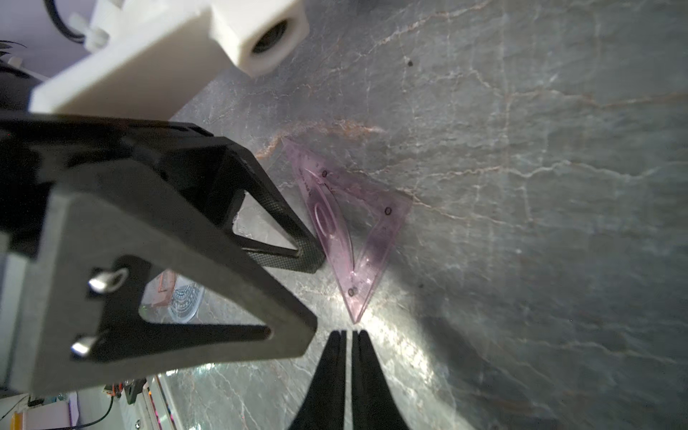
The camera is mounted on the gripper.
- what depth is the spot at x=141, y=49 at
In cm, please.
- 6.8 centimeters.
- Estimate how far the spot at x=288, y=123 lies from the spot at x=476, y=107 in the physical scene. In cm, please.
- 12.9 centimeters.
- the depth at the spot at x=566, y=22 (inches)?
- 3.6 inches.
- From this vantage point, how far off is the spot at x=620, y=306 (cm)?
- 7.8 centimeters.
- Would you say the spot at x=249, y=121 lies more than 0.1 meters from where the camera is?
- Yes.
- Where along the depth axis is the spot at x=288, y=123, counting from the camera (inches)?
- 7.3 inches.
